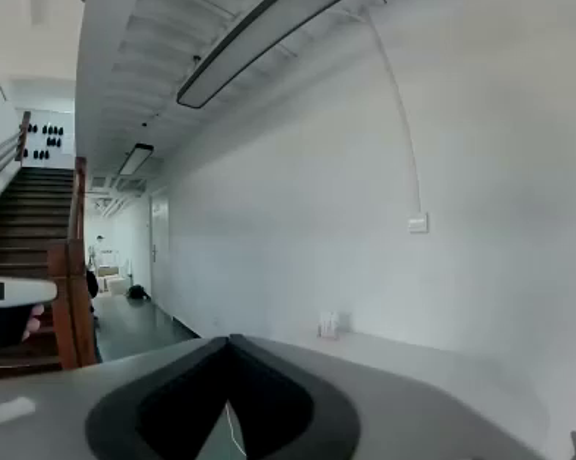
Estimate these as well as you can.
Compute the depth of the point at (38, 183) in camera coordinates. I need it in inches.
Looks like 88.4 inches.
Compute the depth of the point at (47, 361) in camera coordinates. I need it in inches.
Looks like 33.1 inches.
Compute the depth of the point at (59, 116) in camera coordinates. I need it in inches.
Looks like 147.4 inches.
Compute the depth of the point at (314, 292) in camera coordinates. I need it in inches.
Looks like 54.4 inches.
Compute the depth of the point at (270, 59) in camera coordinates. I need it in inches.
Looks like 56.9 inches.
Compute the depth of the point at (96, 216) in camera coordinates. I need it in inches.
Looks like 160.9 inches.
